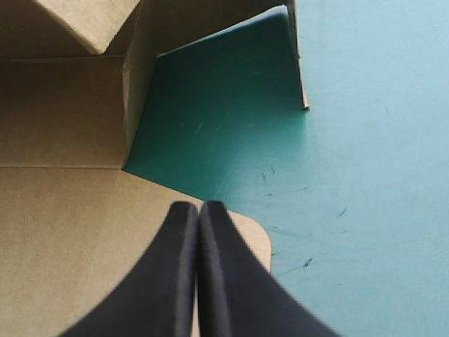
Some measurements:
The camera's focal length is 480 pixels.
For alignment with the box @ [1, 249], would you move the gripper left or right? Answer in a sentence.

Relative to the gripper, the box @ [1, 249] is on the left.

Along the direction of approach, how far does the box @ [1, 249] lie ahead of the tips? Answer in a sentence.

For the fingertips to be even with the box @ [1, 249], the arm must advance 0.135 meters.

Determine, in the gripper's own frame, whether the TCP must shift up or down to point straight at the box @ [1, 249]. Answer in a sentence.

In gripper coordinates, pointing straight at the box @ [1, 249] requires the gripper to move down.

